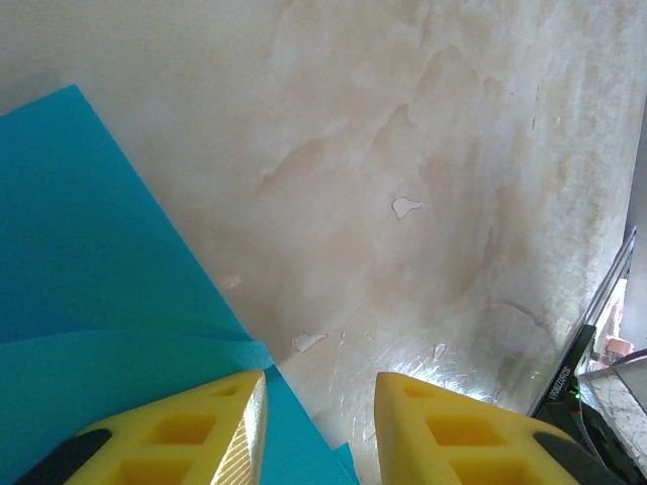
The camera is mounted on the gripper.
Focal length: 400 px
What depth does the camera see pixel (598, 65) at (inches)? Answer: approx. 10.2 in
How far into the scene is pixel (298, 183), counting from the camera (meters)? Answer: approx. 0.094 m
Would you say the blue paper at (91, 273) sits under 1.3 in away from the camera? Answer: no
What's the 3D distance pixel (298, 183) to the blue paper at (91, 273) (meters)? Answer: approx. 0.048 m
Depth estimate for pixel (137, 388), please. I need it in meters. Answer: approx. 0.072 m
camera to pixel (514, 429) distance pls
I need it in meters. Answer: approx. 0.065 m
